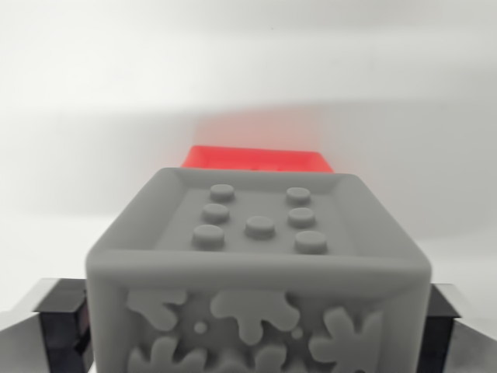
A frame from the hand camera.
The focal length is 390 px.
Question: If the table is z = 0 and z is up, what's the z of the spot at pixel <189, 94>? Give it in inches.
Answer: 0.0 inches.

